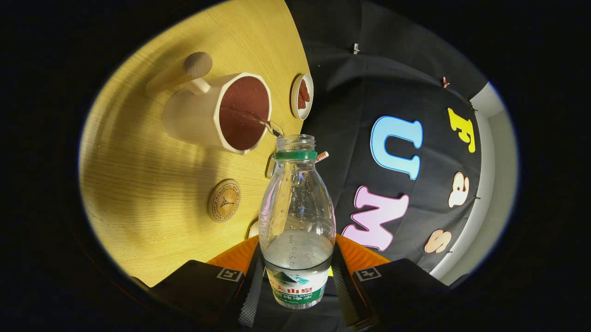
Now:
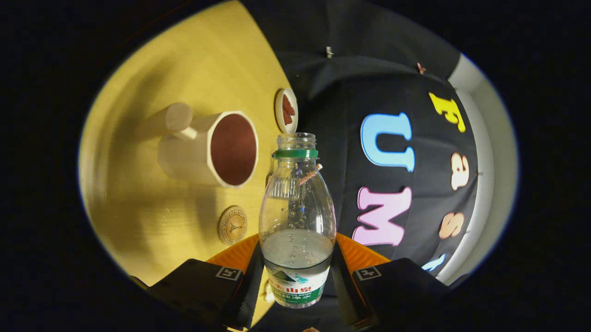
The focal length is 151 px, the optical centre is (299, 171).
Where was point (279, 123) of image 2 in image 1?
[292, 107]
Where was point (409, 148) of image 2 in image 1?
[416, 157]
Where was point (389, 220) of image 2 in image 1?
[381, 224]
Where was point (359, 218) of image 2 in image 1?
[352, 217]
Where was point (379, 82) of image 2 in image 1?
[400, 86]
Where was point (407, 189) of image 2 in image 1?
[405, 196]
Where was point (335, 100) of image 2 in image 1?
[353, 96]
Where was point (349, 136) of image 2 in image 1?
[359, 133]
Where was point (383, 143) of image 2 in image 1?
[392, 146]
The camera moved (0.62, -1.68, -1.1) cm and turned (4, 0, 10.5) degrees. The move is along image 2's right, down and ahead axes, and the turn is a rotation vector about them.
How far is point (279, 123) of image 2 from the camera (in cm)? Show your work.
In image 1: (292, 107)
Lens distortion: too large to triangulate
Estimated depth ≈ 48.2 cm
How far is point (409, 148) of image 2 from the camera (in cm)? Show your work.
In image 1: (416, 157)
Lens distortion: too large to triangulate
Estimated depth ≈ 59.1 cm
